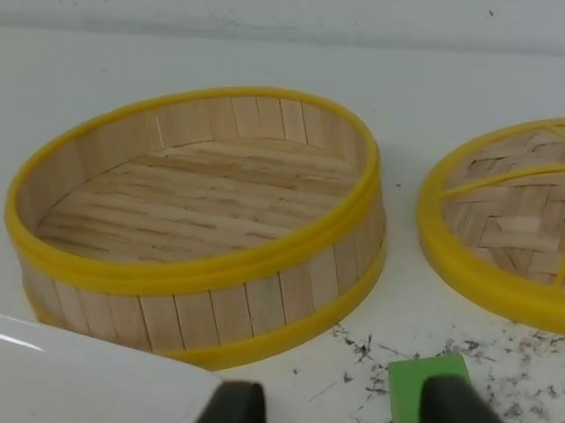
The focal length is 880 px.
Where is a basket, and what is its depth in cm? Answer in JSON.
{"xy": [195, 210], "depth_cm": 55.5}
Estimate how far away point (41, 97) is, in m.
0.812
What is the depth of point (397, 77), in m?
0.763
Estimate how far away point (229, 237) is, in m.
0.523
